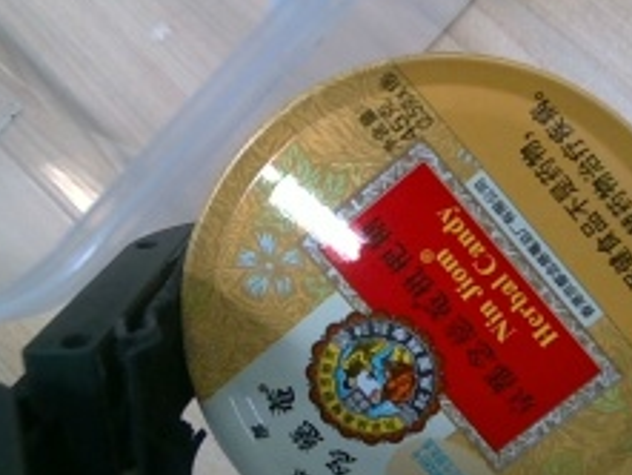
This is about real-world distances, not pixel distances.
Question: Let me check the distance from the point at 573,224 to the point at 619,78.
Answer: about 150mm

Question: If I'm looking through this camera, how far away is the point at 619,78?
Answer: about 195mm

Question: Estimate how far from the lens the point at 278,158 is.
Answer: about 76mm

Question: please estimate depth for the point at 72,104
Answer: about 224mm

Question: How far off is the point at 130,250 from whoever took this picture?
Answer: about 92mm

Question: Find the distance between the point at 539,258 and the camera.
Answer: about 73mm

